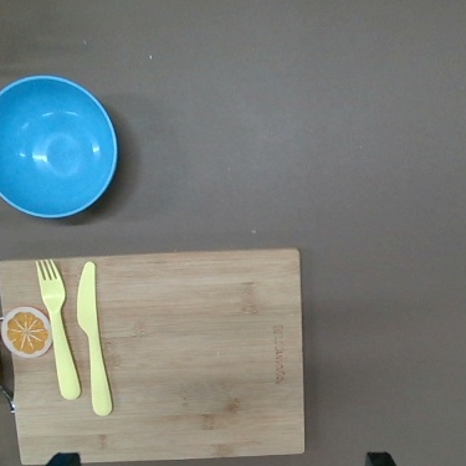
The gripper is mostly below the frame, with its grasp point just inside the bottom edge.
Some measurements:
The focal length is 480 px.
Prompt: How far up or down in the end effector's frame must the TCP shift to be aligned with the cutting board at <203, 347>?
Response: down 0.044 m

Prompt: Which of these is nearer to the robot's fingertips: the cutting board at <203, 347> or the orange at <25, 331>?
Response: the cutting board

